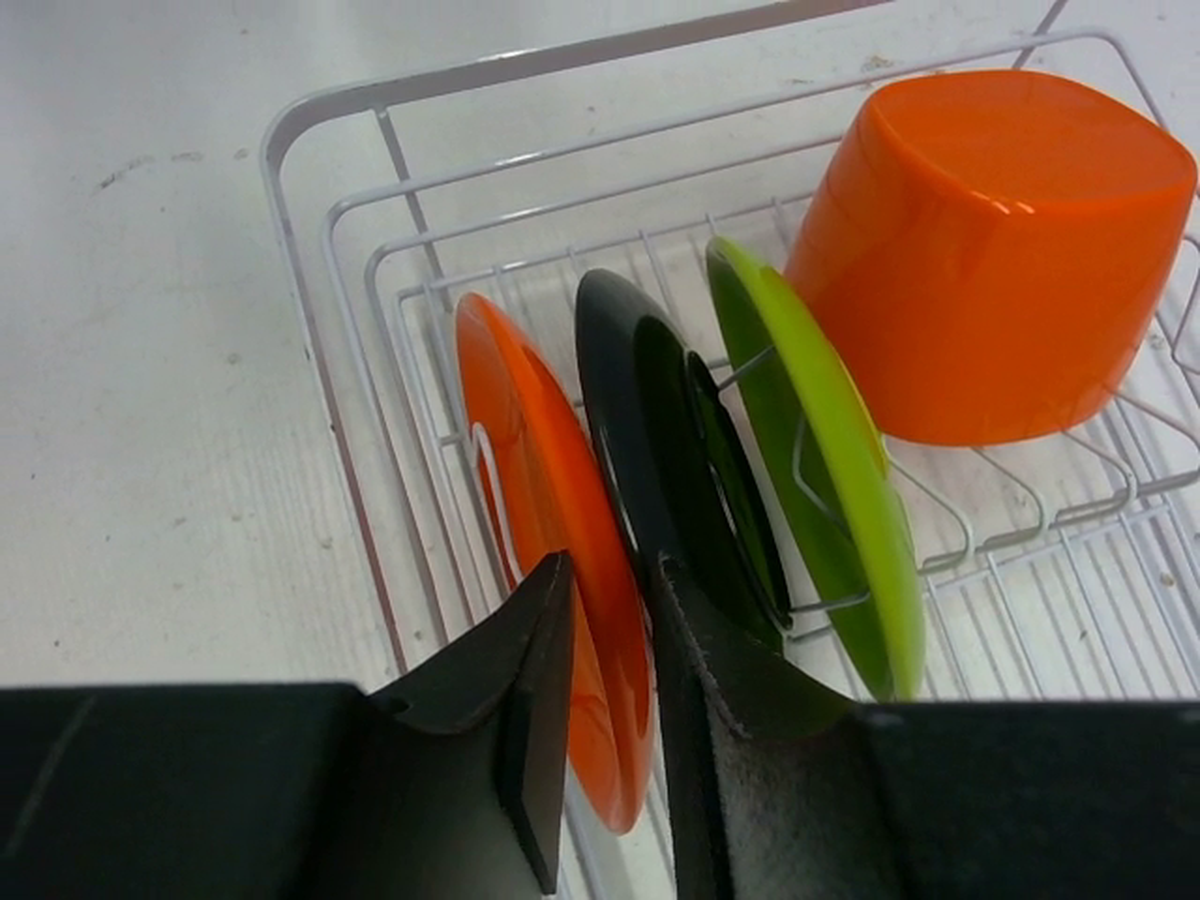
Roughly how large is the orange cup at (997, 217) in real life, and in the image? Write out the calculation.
Physical size ≈ 12.0 cm
Edges: (910, 439), (1053, 76)
Size in pixels = √((1053 - 910)² + (439 - 76)²) = 390 px
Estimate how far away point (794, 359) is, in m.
0.170
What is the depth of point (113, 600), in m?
0.272
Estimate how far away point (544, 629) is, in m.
0.113
